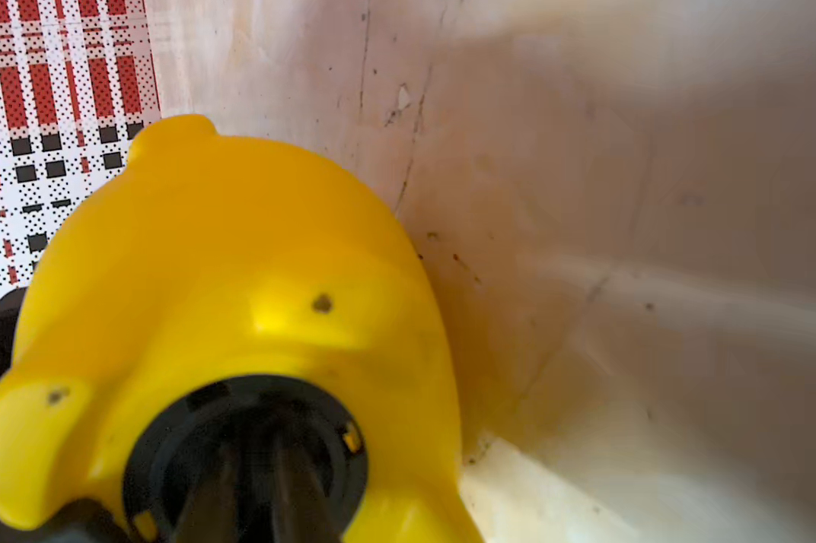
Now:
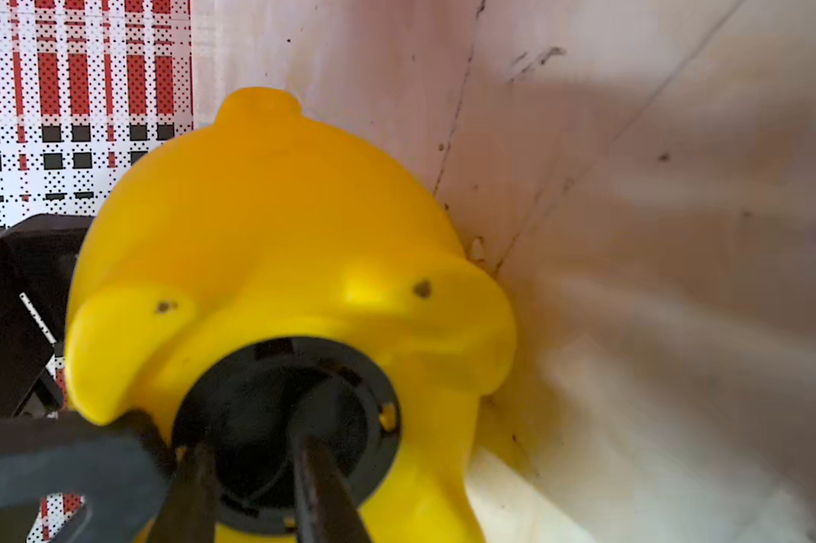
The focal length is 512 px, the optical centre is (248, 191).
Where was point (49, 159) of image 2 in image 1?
[21, 172]
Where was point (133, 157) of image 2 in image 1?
[106, 159]
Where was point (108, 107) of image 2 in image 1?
[75, 113]
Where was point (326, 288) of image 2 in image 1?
moved
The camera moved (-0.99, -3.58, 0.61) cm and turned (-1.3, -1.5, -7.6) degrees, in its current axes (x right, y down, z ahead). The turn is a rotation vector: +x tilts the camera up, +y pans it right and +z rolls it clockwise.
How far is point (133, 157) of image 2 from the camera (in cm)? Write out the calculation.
In image 1: (106, 159)
Lens distortion: small
With the camera's turn undone = (106, 159) rotated by (1.3, 1.5, 7.6) degrees = (126, 130)
Disparity in y = 130 - 157 = -27 px
Pixels from centre = 130 - 191 = -61 px
Depth = (focal length · move down - pixels from centre · move ahead) / disparity = (512 · (-3.58) - (-61) · 0.61) / (-27) = (-1832.96 - (-37.21)) / (-27) = -1795.75 / (-27) = 66.5 cm
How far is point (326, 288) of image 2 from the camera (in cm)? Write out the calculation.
In image 1: it moved, so can't triangulate
Estimated depth ≈ 8.4 cm
